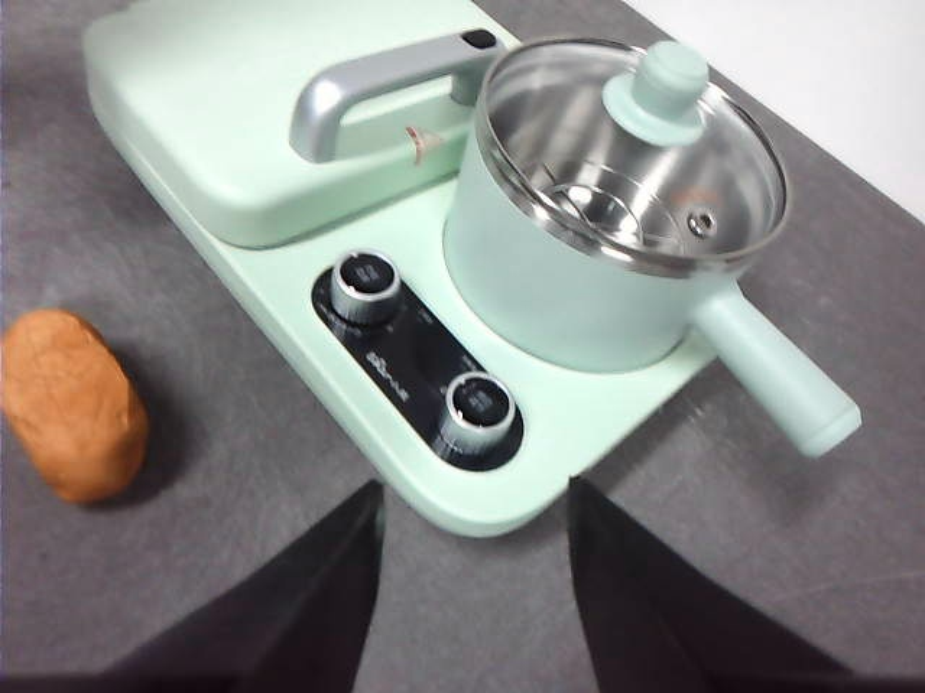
(1) From the camera's view, is the claim 'the mint-green knob is not right of the potato' mistaken?
Solution: yes
(2) To slide the mint-green knob away from the centre of the photo, which side of it should you push on, right or left?
Solution: left
(3) Trimming one side off the image so that the potato is cut out, which side goes, the right or left?
Solution: left
